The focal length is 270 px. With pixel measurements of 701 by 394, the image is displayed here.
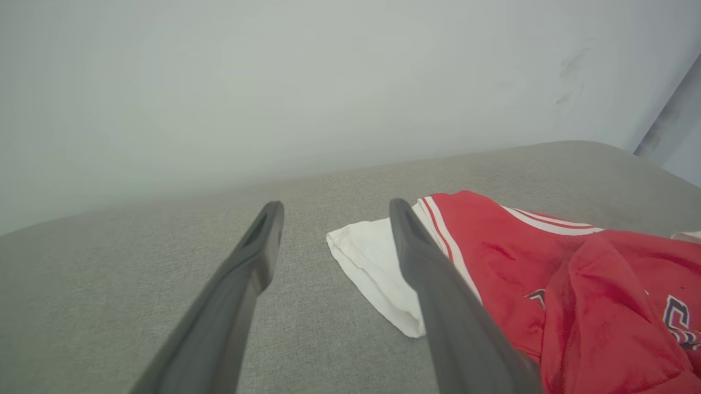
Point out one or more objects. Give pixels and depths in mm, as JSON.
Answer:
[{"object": "garment", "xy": [547, 273], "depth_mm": 230}]

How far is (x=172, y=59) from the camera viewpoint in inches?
16.22

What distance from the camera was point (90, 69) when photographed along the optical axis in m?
0.388

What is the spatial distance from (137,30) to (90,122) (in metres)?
0.178

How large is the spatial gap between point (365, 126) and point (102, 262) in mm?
468

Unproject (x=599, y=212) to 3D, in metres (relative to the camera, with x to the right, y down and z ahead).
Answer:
(0.325, 0.030, 0.333)

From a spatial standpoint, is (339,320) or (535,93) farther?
(535,93)

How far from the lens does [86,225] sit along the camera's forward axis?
0.337 m

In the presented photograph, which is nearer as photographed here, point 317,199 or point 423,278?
point 423,278

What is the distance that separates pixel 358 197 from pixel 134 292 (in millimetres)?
261

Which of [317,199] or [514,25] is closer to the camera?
[317,199]

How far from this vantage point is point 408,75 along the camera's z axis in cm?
52.9

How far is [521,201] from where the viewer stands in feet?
1.140

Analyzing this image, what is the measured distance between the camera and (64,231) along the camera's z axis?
0.329 m

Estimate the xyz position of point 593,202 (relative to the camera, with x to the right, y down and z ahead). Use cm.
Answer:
(33.2, 1.8, 35.0)

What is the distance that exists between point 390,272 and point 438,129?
1.513 ft

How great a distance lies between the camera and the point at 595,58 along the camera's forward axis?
627 mm

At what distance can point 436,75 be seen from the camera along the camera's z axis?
21.47 inches
